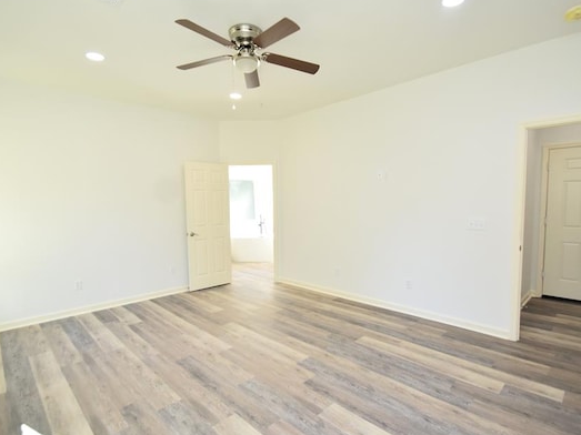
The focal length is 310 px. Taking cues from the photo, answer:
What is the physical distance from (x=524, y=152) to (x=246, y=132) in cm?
403

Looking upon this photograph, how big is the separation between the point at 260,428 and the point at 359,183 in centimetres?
318

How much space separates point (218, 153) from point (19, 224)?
113 inches

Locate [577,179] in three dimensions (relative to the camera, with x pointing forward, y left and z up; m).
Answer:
(4.15, -3.90, 0.52)

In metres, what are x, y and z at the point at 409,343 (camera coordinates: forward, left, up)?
(3.12, -1.20, -1.27)

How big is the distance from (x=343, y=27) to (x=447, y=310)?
10.3 ft

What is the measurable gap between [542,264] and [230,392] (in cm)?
468

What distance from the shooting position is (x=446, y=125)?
346 cm

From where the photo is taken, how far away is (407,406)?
219cm

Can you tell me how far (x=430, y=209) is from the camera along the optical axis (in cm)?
364

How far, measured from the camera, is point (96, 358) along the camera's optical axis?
2.94 meters

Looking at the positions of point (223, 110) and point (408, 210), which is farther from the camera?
point (223, 110)

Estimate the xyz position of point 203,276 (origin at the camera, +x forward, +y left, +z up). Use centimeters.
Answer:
(523, 144, -99)

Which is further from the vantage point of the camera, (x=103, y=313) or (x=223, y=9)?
(x=103, y=313)

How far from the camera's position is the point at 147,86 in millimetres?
3744

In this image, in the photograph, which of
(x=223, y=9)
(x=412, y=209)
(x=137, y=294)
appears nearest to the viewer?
(x=223, y=9)

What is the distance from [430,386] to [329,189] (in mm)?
2955

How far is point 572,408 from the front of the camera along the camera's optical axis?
2.11m

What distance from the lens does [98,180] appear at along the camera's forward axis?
423 centimetres

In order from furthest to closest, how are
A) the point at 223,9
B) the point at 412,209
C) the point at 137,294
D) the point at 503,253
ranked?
the point at 137,294, the point at 412,209, the point at 503,253, the point at 223,9

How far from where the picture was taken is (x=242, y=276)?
6070mm

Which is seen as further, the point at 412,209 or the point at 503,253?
the point at 412,209

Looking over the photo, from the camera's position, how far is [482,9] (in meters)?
2.25
